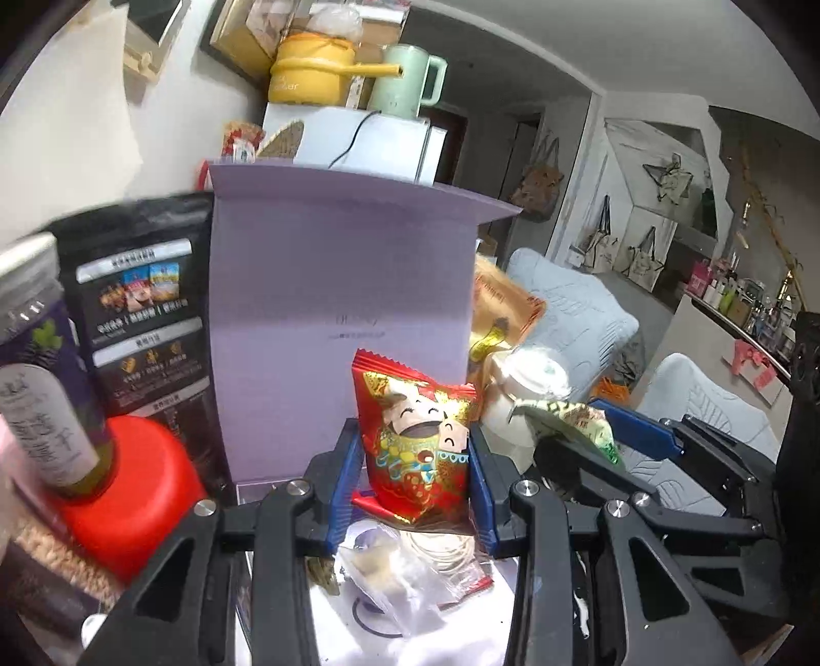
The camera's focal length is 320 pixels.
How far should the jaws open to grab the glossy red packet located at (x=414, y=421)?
0.035 m.
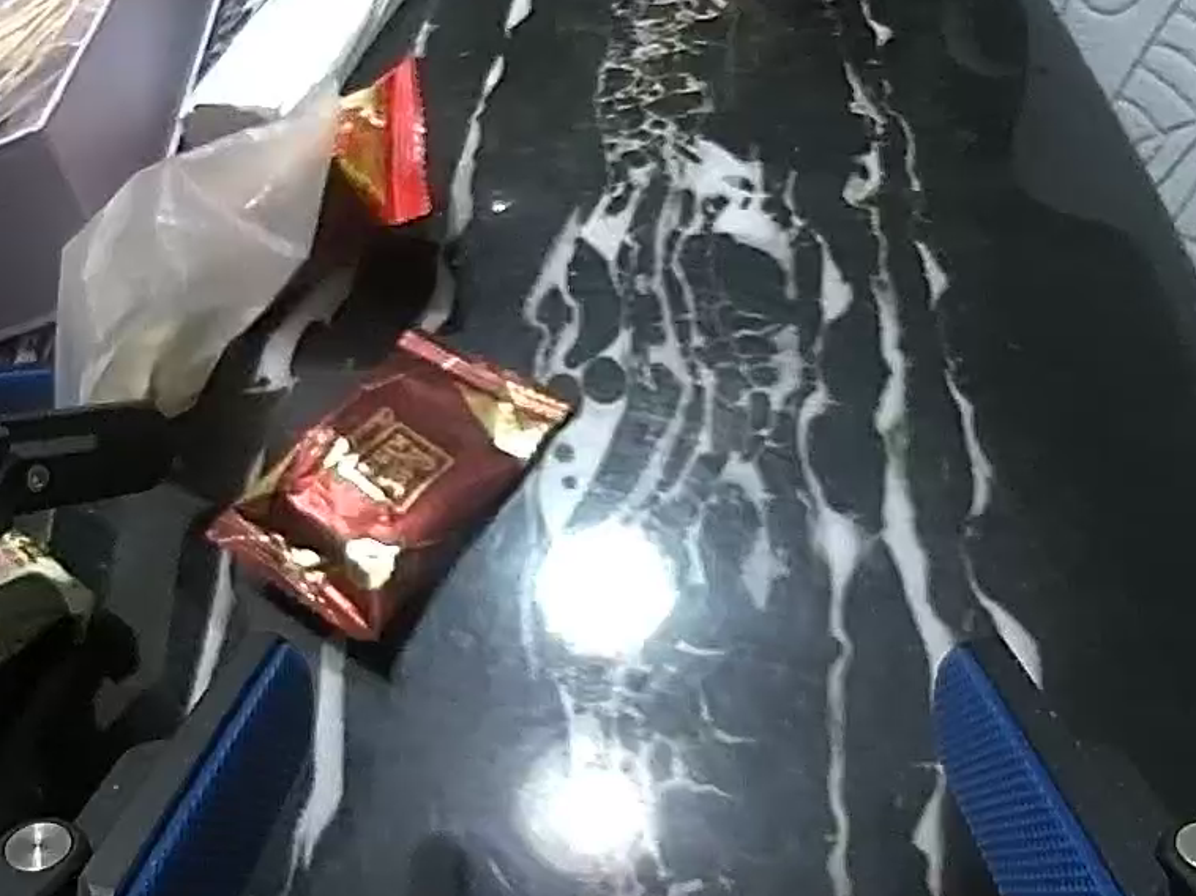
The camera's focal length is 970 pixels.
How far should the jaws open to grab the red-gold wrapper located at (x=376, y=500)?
0.036 m.
